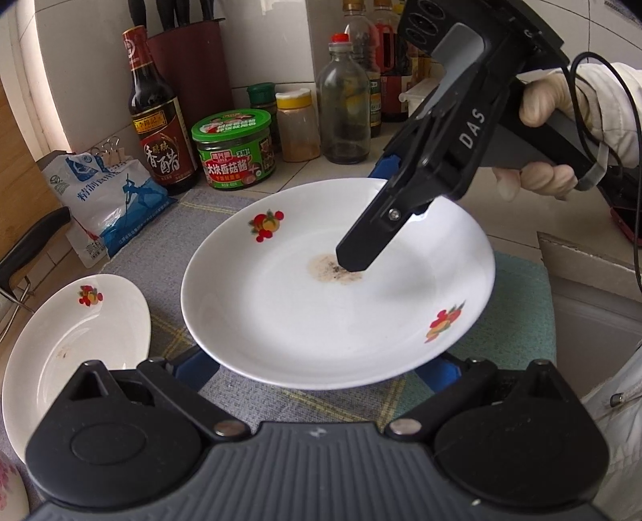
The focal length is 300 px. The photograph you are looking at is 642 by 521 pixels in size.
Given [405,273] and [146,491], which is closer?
[146,491]

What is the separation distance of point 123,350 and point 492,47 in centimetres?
31.2

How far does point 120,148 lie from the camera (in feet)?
1.042

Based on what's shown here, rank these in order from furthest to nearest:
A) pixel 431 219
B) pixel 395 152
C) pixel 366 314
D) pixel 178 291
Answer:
pixel 178 291, pixel 395 152, pixel 431 219, pixel 366 314

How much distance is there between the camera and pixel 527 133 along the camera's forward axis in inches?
5.40

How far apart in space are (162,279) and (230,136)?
6.83 inches

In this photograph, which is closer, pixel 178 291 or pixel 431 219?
pixel 431 219

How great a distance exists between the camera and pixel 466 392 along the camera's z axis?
2.77 inches

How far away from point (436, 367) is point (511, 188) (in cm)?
13.0

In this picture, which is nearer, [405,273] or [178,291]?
[405,273]

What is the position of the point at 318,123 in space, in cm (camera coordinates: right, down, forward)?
(0.1, -19.2, 36.5)

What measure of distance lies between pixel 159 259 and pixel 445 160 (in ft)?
0.908

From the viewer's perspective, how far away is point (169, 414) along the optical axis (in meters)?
0.060

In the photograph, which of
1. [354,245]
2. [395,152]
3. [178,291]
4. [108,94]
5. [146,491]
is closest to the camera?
[146,491]

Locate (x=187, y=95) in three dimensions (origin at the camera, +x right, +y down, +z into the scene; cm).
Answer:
(-18.0, -23.8, 33.5)

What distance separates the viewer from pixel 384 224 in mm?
133

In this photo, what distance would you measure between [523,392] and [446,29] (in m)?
0.194

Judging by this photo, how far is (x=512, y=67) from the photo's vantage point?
97 mm

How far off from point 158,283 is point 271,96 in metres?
0.293

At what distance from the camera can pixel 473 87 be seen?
0.097m

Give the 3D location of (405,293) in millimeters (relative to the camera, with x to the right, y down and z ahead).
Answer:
(52, 15, 175)

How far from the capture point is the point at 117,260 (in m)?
0.285

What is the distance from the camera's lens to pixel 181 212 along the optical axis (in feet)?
1.100
